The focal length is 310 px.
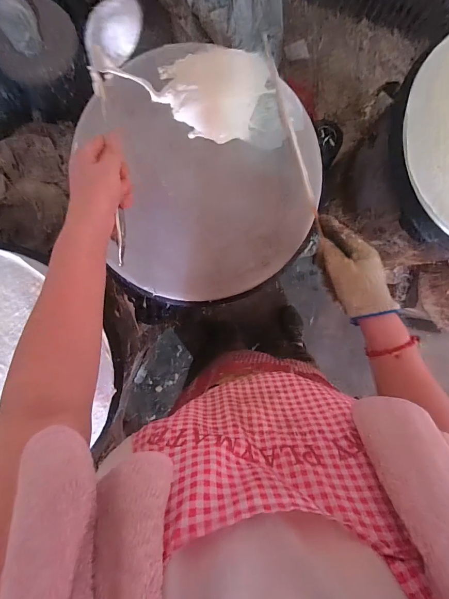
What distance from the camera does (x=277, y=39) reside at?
1.241m

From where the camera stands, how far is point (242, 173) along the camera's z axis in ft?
1.563

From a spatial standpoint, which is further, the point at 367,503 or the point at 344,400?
the point at 344,400

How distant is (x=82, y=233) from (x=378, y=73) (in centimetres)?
167.1

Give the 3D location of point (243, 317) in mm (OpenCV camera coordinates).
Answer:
(77, 73, 1293)

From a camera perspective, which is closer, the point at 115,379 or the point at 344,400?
the point at 344,400

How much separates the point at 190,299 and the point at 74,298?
0.200 meters

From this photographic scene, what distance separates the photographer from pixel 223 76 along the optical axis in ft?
1.511

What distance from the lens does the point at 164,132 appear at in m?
0.466

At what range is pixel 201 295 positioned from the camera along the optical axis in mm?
505

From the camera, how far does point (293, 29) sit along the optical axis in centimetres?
140.7

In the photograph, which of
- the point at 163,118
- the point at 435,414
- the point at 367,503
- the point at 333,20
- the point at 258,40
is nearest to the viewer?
the point at 367,503

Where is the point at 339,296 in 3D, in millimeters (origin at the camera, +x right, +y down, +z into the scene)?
(152, -4, 415)

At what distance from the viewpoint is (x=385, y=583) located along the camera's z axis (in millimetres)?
173

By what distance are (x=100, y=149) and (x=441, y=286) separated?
1.064 metres

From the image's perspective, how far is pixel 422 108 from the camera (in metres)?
0.488

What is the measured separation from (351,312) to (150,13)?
137.4 centimetres

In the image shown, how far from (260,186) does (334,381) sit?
43.17 inches

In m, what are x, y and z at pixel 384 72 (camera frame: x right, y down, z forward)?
(0.723, -1.029, 1.422)

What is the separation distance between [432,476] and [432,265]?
3.296 ft

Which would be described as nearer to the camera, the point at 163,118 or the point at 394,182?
the point at 163,118

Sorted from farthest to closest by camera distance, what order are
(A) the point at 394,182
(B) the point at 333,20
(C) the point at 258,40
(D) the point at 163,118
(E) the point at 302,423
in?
(B) the point at 333,20
(C) the point at 258,40
(A) the point at 394,182
(D) the point at 163,118
(E) the point at 302,423

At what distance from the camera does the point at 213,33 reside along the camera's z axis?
1093 mm
